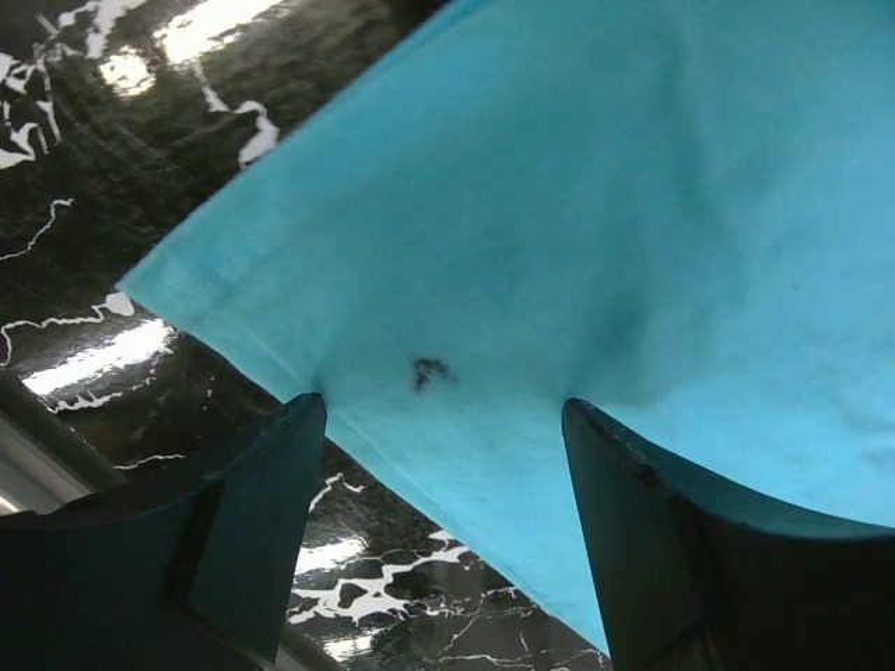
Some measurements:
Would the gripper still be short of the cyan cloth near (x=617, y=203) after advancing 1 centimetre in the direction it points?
Yes.

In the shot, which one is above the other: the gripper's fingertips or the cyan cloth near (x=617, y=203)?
The cyan cloth near (x=617, y=203).

